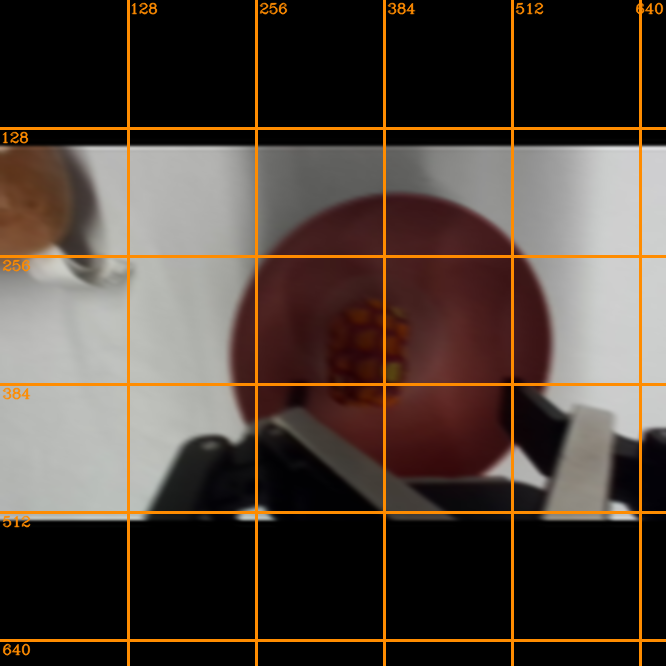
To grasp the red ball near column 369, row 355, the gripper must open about 43 millimeters.
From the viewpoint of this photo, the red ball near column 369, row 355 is 194 millimeters away.
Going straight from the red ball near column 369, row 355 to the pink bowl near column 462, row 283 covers 79 millimeters.
